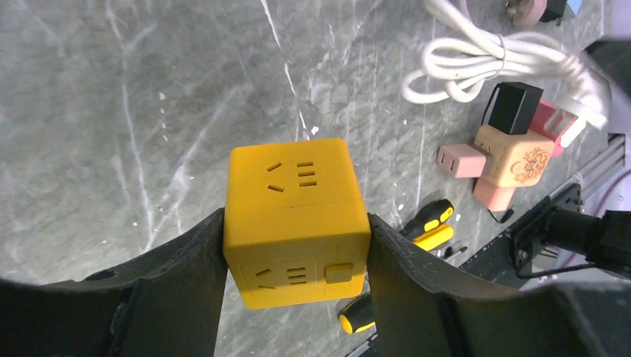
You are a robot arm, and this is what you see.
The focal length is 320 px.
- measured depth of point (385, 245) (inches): 4.2
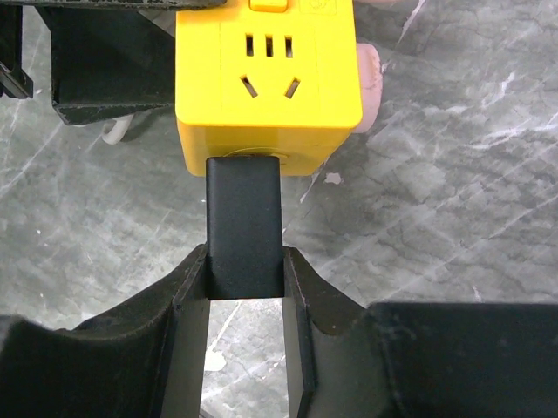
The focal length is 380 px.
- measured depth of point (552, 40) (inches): 6.7
